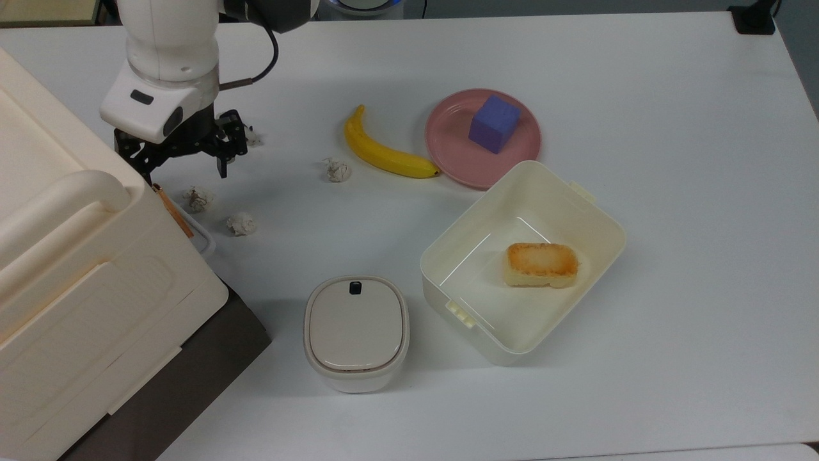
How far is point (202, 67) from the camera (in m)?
0.558
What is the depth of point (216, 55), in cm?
57.5
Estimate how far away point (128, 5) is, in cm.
48.6
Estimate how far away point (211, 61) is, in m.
0.567
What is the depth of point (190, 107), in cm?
58.0
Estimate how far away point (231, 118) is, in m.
0.695
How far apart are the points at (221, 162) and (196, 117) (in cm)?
13.2
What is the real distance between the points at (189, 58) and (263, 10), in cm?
8.9
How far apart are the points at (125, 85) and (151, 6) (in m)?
0.106
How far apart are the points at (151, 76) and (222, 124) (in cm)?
14.6
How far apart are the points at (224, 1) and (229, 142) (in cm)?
21.0
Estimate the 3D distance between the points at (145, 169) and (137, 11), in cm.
24.6
